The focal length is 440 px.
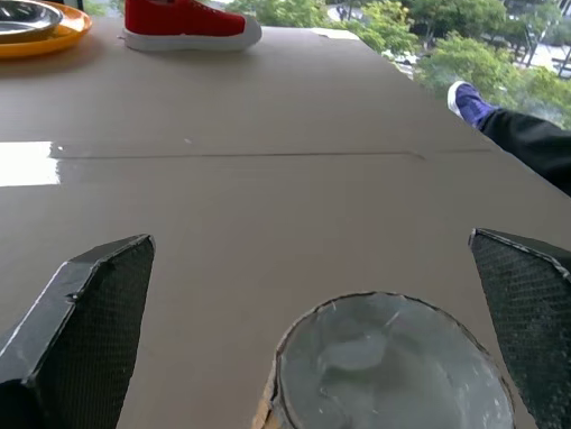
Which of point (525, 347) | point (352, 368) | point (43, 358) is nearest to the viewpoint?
point (43, 358)

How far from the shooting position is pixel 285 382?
0.102 m

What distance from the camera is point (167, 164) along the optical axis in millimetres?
300

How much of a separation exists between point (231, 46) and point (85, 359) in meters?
0.539

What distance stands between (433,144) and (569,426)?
33.6 cm

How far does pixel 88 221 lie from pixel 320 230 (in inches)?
5.08

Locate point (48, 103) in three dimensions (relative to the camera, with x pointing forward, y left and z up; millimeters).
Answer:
(354, 194, 91)

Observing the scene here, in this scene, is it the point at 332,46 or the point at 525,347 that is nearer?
the point at 525,347

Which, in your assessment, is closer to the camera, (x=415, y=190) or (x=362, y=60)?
(x=415, y=190)

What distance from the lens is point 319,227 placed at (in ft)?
0.862

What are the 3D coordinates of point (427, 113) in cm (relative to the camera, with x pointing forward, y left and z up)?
(44.9, -14.2, 10.0)

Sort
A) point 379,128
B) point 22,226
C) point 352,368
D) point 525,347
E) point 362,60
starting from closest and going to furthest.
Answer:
point 525,347, point 352,368, point 22,226, point 379,128, point 362,60

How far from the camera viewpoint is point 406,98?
48.1 centimetres

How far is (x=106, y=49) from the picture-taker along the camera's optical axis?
0.490 metres

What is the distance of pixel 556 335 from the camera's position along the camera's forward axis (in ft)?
0.248

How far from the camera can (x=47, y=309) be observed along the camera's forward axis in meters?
0.066

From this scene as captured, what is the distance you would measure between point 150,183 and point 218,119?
0.113m

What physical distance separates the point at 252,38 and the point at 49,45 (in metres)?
0.244

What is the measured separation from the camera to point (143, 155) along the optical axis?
12.03 inches

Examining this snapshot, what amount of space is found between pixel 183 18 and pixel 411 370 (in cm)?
51.2

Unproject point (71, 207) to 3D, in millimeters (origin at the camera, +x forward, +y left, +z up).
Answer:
(247, 121, 4)

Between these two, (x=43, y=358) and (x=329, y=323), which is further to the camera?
(x=329, y=323)

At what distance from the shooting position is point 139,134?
33.1 centimetres
